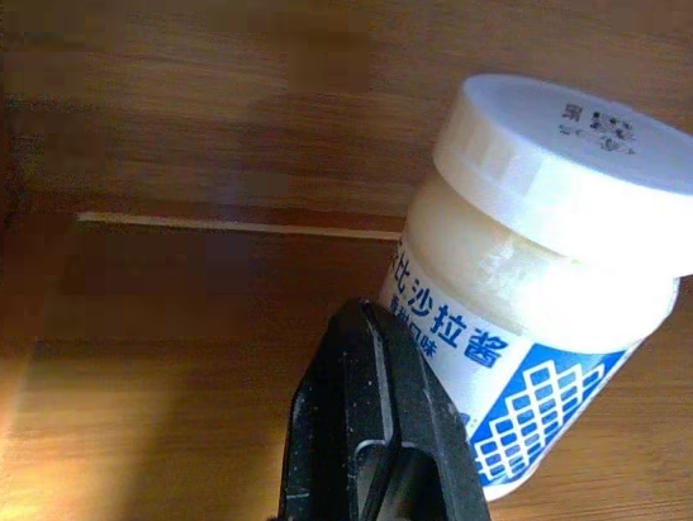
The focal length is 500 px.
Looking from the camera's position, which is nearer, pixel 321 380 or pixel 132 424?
pixel 321 380

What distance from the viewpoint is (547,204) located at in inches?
3.12

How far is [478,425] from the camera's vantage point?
10.1 cm

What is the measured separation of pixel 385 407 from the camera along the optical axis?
73 millimetres

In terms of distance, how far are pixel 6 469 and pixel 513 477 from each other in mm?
127

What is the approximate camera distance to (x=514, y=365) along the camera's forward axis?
10.0 centimetres

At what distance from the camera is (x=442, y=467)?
0.222 ft

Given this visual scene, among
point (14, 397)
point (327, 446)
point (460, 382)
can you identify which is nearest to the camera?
point (327, 446)

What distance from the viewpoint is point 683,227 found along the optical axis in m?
0.08

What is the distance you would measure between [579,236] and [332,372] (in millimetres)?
45

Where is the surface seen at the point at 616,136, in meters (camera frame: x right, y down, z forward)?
(0.048, -0.022, 0.091)

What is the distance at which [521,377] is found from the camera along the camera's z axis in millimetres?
101

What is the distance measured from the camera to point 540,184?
80 millimetres

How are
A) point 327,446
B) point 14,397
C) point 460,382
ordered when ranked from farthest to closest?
1. point 14,397
2. point 460,382
3. point 327,446

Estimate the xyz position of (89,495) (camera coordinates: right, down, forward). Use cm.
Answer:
(-6.6, 6.1, 12.4)

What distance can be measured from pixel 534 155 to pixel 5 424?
150 mm

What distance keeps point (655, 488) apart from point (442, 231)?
0.435 feet

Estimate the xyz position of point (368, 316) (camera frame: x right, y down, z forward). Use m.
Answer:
(0.004, 0.010, 0.093)

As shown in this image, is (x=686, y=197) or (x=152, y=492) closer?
(x=686, y=197)

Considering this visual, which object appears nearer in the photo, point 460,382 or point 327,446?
point 327,446

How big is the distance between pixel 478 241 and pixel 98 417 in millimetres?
120

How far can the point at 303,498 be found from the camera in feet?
0.21
